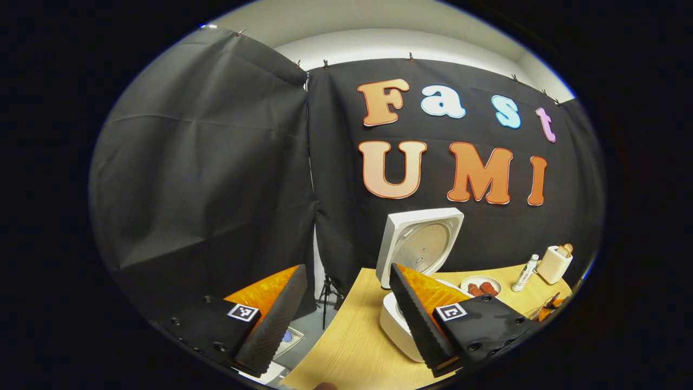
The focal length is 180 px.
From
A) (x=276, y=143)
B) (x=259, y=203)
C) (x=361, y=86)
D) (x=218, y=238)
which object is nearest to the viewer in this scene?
(x=218, y=238)

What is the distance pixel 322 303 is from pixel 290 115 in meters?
1.45

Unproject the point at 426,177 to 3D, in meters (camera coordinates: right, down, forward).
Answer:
(0.378, -0.091, 0.743)

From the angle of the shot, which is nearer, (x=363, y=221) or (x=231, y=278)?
(x=231, y=278)

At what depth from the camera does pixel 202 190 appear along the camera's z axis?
375 mm

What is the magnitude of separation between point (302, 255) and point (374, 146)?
0.73m

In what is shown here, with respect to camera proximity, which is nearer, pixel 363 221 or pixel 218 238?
pixel 218 238

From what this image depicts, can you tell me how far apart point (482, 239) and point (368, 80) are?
1.14 m

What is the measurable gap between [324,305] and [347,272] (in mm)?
352

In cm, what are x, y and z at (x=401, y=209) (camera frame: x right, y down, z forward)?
(27.4, 7.9, 81.3)

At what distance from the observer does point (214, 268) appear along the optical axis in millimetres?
377

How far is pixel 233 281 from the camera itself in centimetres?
43.4

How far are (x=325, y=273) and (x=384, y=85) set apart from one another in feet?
4.38

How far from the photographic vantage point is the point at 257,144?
1.903 ft

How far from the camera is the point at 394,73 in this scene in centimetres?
71.5

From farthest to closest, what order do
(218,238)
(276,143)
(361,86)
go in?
1. (361,86)
2. (276,143)
3. (218,238)

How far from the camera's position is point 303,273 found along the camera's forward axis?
13.8cm

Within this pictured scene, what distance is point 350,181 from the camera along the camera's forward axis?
3.093 ft

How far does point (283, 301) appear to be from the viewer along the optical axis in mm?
86

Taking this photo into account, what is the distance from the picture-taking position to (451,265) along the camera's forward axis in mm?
711

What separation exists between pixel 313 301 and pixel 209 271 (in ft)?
2.98

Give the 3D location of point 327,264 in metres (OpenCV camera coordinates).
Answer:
(-0.114, 0.490, 1.002)
